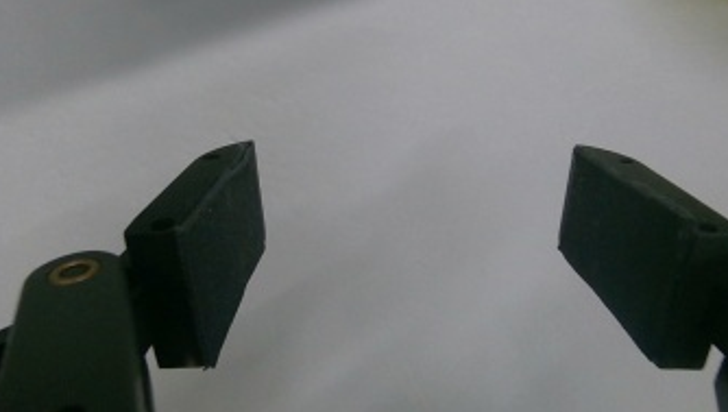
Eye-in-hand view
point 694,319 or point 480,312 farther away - Point 480,312.
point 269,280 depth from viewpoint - 14.8 centimeters.
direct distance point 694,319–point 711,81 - 18.6 centimeters.
